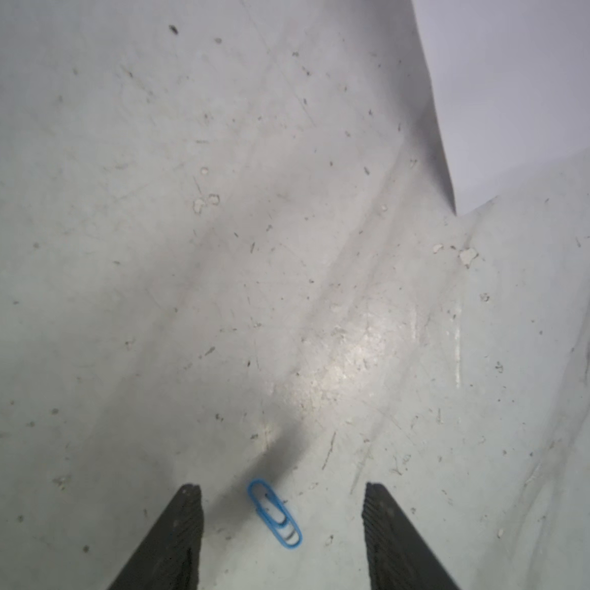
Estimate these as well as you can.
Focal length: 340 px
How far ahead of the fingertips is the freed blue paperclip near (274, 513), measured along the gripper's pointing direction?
1.0 cm
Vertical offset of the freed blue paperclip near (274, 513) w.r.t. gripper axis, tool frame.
2.1 cm down
